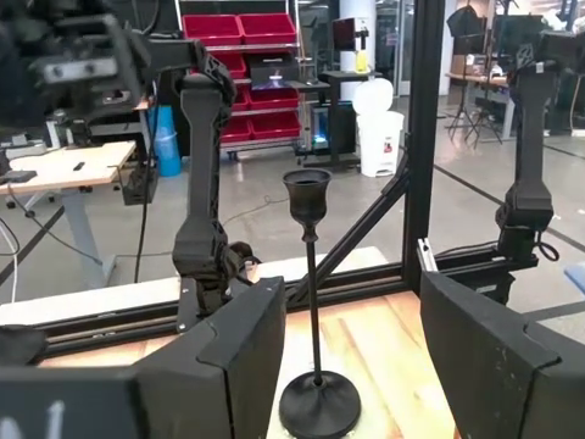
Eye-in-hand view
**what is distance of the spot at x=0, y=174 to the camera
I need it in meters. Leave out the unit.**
1.78

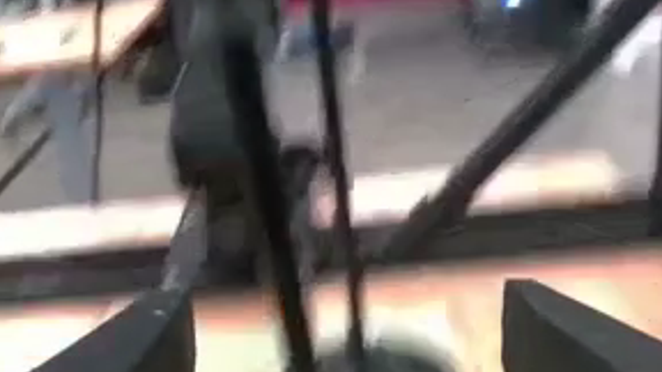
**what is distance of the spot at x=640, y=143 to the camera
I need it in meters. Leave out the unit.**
2.84

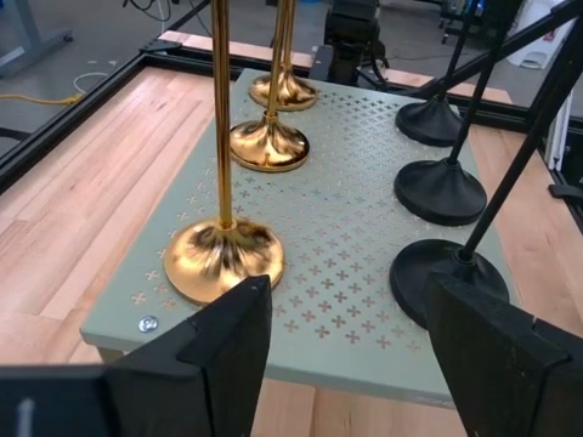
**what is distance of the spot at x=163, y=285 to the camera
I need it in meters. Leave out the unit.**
0.22

